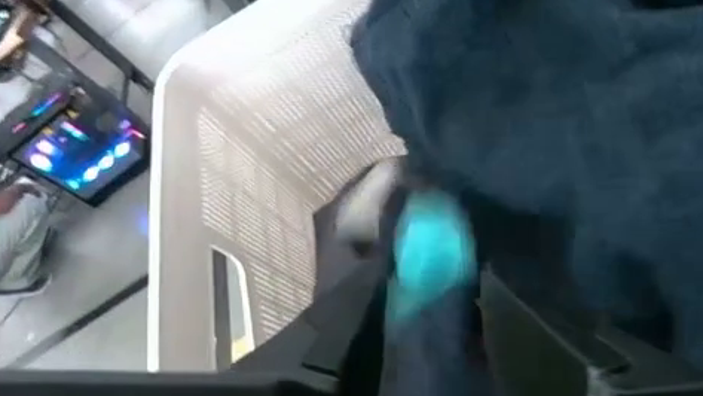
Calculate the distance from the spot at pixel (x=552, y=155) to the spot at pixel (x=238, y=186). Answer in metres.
0.206 m

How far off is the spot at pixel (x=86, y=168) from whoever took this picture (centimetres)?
292.4 cm

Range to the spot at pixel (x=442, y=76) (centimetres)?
12.6 cm

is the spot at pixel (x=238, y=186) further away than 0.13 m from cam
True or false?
true

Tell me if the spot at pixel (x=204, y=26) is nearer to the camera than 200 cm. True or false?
false

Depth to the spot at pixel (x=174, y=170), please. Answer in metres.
0.235 m

